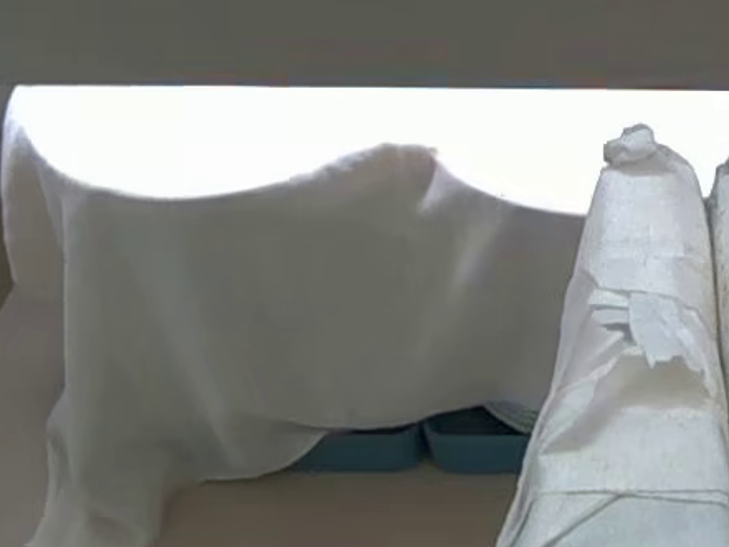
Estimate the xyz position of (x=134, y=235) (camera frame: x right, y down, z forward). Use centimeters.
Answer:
(-13.3, -2.3, 69.8)

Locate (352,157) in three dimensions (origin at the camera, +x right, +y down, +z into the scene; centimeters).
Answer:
(-0.4, -7.0, 66.7)

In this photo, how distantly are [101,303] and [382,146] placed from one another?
209 millimetres

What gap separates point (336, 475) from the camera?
0.804 meters

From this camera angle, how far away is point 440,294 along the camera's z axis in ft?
2.211

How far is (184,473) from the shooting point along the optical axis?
807 mm

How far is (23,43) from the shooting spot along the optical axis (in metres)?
0.482

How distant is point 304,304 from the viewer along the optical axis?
2.304 ft

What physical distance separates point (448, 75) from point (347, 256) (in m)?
0.243

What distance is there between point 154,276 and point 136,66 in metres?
0.247

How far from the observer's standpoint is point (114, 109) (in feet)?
2.416

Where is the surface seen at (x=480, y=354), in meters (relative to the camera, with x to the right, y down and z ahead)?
(0.076, 0.052, 0.696)

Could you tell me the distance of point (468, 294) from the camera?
664mm

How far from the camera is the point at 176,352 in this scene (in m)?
0.738

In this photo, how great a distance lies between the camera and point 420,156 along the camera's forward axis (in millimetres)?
656

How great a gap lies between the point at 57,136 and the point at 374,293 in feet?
0.719

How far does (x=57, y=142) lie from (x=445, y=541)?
1.184 ft

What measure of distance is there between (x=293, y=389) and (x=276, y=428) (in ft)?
0.134
